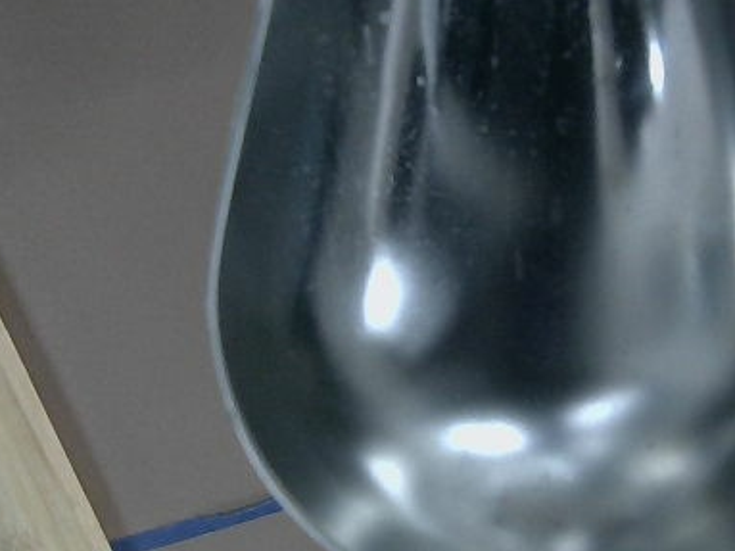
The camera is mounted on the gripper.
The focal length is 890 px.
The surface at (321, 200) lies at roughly 0.170 metres from the camera.
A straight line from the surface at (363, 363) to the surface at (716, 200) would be 0.072 metres long.
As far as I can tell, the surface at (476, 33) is 0.167 metres from the camera.
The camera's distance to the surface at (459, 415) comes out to 0.157 metres.
